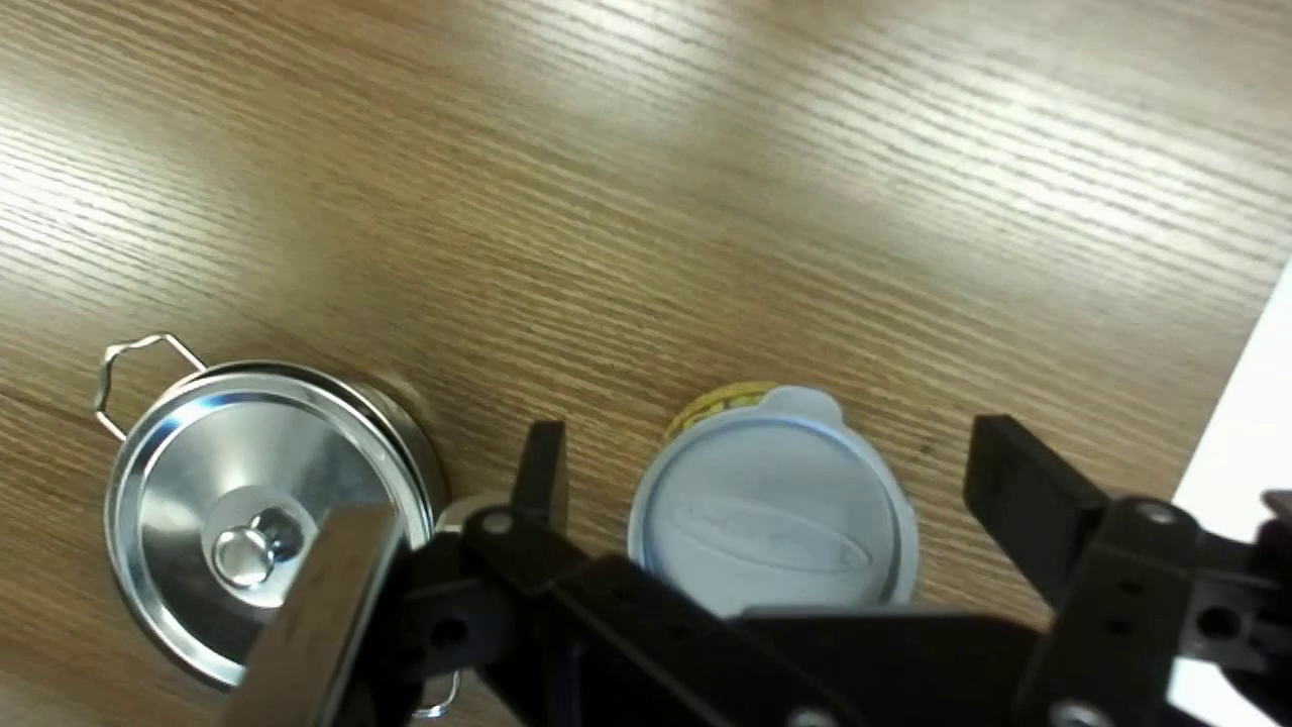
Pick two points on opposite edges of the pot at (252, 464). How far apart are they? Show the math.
Real size ≈ 9.0 cm
Edge pixels: (110, 562), (350, 381)
Size in the image = √((350 − 110)² + (562 − 381)²) = 301 px
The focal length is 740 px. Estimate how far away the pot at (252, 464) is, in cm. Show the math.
Depth = focal length × real size / size in the image = 740 × 9.0 / 301 = 22.1 cm
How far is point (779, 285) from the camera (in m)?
0.234
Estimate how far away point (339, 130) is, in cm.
24.4
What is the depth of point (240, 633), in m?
0.221
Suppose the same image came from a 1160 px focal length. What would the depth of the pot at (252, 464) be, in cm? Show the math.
Depth = focal length × real size / size in the image = 1160 × 9.0 / 301 = 34.7 cm
